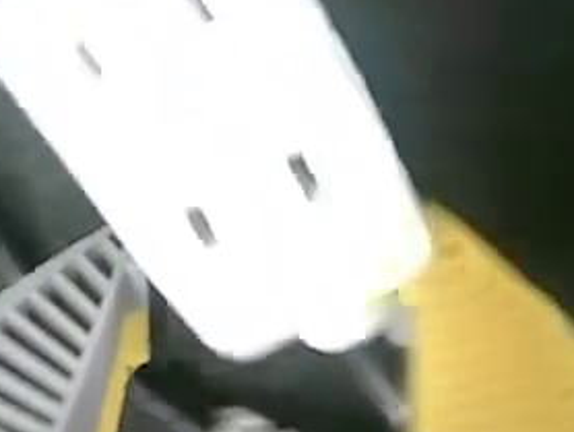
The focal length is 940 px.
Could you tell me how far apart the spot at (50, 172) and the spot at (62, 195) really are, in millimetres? 3 millimetres
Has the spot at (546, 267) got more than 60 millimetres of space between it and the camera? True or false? true
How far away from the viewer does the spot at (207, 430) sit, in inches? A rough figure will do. 5 inches
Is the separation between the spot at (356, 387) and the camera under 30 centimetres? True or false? true
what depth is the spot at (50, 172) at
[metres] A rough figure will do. 0.11 metres
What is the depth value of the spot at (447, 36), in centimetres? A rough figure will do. 10 centimetres
